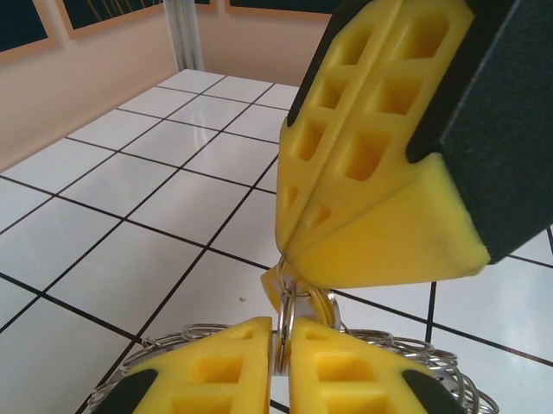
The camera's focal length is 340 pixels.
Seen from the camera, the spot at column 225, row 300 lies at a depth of 27.9cm.
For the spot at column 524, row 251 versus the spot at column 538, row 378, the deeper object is the spot at column 524, row 251.
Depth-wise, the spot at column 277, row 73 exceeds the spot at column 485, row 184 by 61.1cm.
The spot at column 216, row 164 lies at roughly 42.7cm from the camera.
